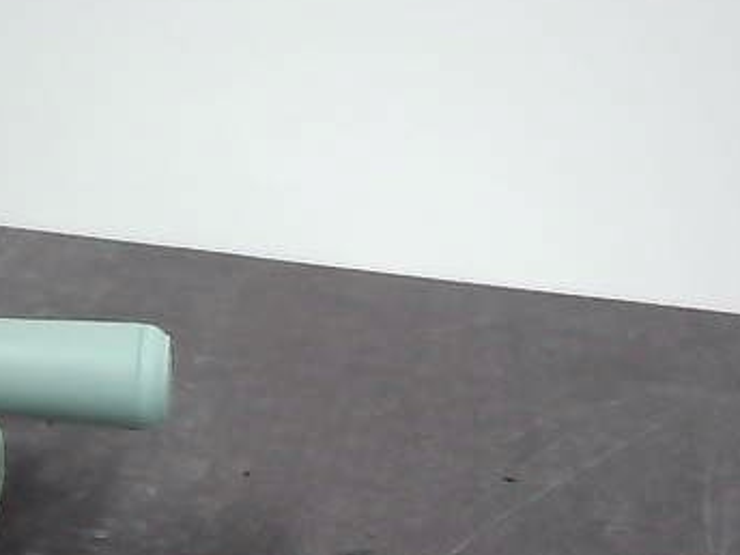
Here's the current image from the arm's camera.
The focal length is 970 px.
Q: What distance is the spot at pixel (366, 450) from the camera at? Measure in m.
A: Roughly 0.481 m
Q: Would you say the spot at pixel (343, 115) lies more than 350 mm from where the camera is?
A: Yes
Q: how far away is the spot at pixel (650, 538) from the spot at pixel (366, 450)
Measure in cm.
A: Roughly 13.9 cm
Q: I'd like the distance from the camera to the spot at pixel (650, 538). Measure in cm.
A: Roughly 43.6 cm
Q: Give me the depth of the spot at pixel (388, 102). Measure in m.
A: Roughly 0.712 m
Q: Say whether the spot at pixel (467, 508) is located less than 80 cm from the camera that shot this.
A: Yes
